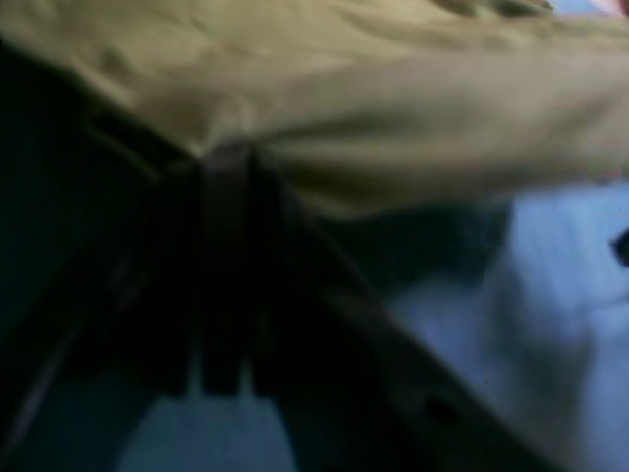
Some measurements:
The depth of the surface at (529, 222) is 0.50 m.
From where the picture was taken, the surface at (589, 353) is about 0.52 m away.
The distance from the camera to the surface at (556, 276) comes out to 0.51 m.
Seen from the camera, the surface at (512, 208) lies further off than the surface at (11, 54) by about 0.31 m.
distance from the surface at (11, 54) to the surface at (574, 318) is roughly 0.47 m
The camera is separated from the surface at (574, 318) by 0.51 m.
